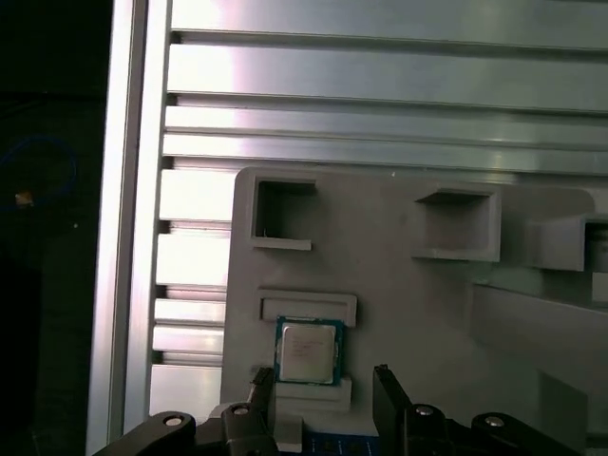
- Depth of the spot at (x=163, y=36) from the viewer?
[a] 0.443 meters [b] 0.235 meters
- b
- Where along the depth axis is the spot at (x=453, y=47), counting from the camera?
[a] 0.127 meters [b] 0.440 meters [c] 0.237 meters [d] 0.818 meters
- c
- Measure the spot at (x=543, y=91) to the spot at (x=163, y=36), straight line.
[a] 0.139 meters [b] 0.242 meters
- b
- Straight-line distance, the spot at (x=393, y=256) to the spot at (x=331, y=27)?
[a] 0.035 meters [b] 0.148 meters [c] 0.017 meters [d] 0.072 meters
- b
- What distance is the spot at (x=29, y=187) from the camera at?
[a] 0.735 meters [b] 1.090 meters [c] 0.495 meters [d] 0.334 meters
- b
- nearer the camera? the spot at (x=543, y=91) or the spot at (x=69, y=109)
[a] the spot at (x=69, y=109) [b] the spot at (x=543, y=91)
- b
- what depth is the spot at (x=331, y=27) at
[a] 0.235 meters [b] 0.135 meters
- a
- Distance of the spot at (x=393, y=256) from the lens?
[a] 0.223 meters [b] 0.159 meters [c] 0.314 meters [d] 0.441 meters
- a
